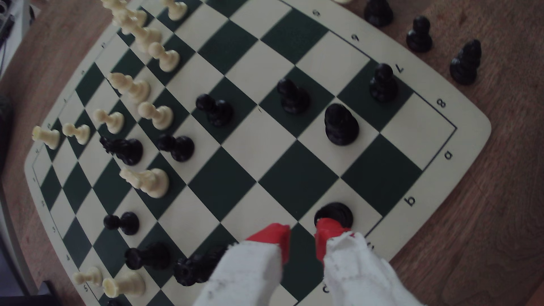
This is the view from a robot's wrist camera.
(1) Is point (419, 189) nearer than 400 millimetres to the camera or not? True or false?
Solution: True.
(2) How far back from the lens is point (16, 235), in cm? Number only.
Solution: 28.7
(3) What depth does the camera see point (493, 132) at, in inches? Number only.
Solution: 7.5
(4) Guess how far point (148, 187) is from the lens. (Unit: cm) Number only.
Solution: 21.8
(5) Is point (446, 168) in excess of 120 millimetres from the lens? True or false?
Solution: True.
